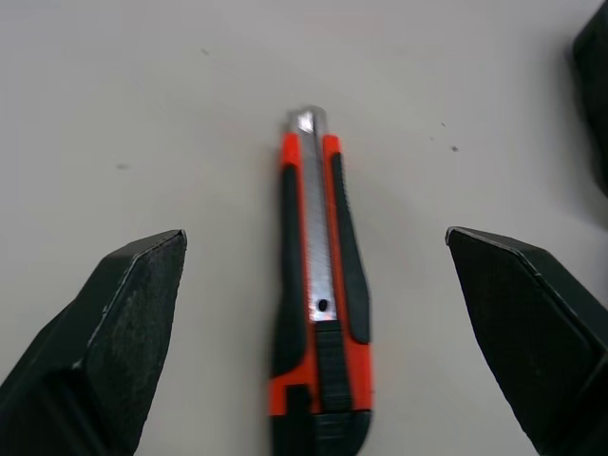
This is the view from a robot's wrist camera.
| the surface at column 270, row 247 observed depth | 14.9 cm |
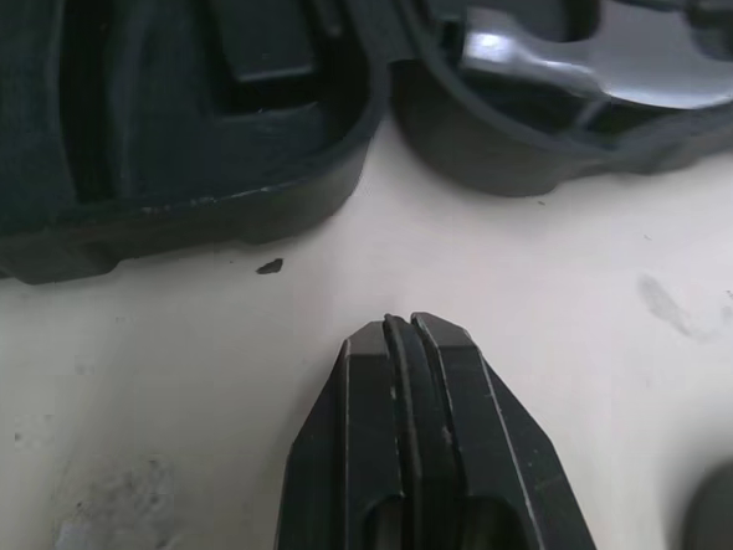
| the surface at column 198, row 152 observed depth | 10.6 cm |
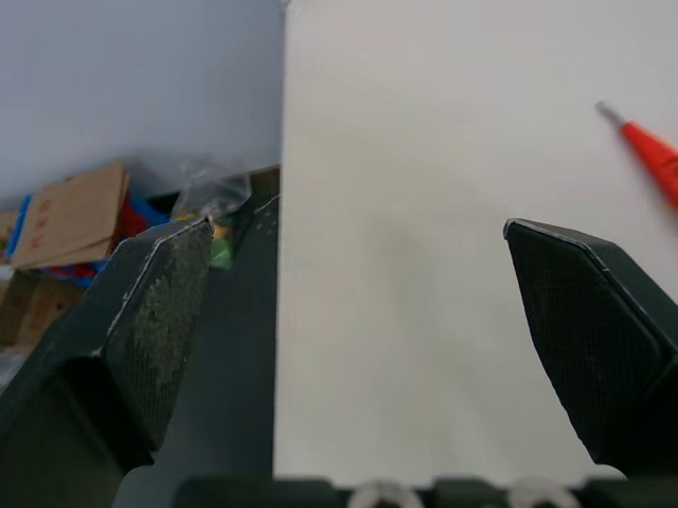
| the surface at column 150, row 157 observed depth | 85.7 cm |
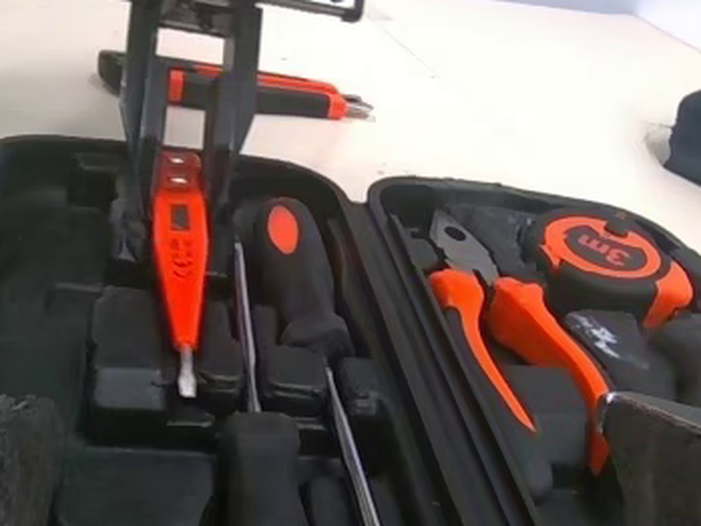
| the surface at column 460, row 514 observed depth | 18.0 cm |
